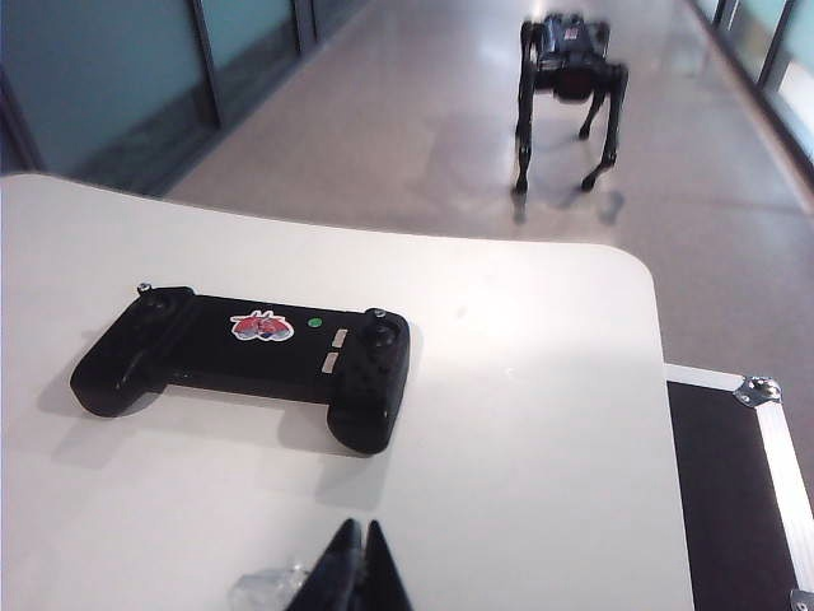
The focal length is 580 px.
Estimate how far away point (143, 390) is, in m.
0.399
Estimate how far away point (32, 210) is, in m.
0.605
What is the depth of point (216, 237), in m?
0.569
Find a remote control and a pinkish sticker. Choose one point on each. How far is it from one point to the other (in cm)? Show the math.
Remote control: at (340, 359), depth: about 39.0 cm
Pinkish sticker: at (261, 325), depth: about 43.0 cm
Offset across the image: about 6.7 cm
Depth offset = 43.0 - 39.0 = 4.0 cm
Distance = sqrt(offset across the image^2 + depth offset^2) = sqrt(6.7^2 + 4.0^2) = 7.8 cm
